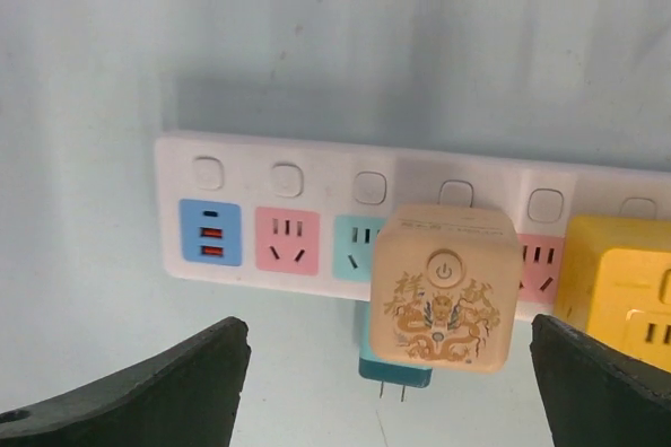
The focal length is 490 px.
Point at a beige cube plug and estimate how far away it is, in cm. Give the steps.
Location: (447, 253)
Edge pixels: (372, 278), (516, 294)
Apparent size = √((516 - 372)² + (294 - 278)²) = 145 px
True size ≈ 5.5 cm
Distance = focal length × true size / apparent size = 490 × 5.5 / 145 = 18.6 cm
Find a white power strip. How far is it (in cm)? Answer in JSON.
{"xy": [278, 206], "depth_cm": 24.6}
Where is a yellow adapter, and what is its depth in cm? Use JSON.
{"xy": [663, 287], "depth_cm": 17.2}
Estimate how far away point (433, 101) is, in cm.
24.9
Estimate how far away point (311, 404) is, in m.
0.315
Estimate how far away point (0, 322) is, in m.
0.332
